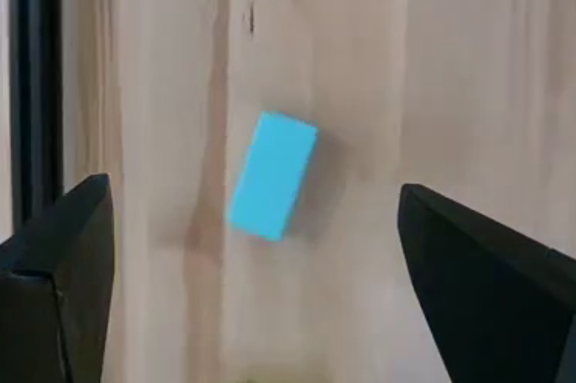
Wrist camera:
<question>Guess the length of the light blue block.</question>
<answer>2.4 in</answer>
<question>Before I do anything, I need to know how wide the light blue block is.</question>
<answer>1.2 in</answer>
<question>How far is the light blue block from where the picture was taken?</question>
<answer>9.6 in</answer>
